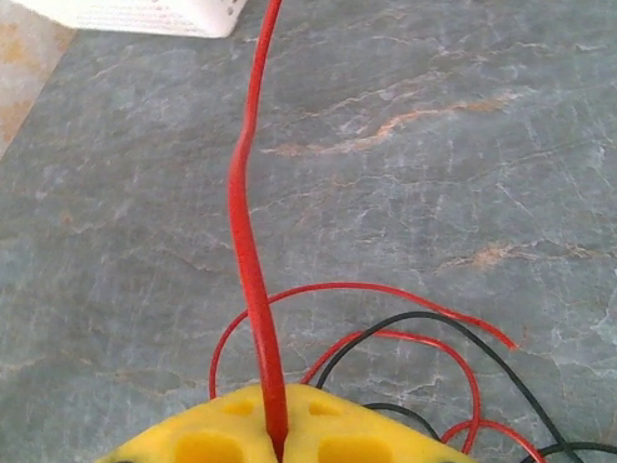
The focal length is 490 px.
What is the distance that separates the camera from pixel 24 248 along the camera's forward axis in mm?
467

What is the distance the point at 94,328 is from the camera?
388 millimetres

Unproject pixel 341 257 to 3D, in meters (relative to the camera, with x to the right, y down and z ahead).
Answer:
(0.021, 0.016, 0.317)

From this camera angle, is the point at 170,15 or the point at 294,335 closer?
the point at 294,335

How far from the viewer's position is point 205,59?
448mm

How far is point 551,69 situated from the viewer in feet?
0.986

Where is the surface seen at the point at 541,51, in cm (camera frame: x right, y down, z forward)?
(14.4, -11.2, 30.8)

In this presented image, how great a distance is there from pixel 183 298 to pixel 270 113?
159 millimetres

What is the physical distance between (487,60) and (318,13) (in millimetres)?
154

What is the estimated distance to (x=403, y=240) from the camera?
303 millimetres

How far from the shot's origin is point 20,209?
49.4 cm

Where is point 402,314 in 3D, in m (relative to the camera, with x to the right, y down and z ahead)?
(0.054, 0.048, 0.285)

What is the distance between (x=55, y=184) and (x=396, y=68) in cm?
35.1

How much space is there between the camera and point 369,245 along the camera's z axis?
1.019 ft

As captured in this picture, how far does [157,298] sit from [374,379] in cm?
18.1

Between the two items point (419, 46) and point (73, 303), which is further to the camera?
point (73, 303)

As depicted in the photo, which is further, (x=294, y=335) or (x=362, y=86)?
(x=362, y=86)

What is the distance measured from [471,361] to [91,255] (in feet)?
1.053

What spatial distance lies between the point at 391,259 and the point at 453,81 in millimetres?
128

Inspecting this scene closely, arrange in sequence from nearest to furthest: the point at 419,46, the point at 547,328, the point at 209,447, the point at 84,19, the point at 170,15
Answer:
1. the point at 209,447
2. the point at 547,328
3. the point at 419,46
4. the point at 170,15
5. the point at 84,19

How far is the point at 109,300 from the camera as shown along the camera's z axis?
391mm

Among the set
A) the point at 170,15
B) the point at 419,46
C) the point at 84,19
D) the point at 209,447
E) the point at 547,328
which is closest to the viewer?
the point at 209,447

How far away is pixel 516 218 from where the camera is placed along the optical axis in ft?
0.914
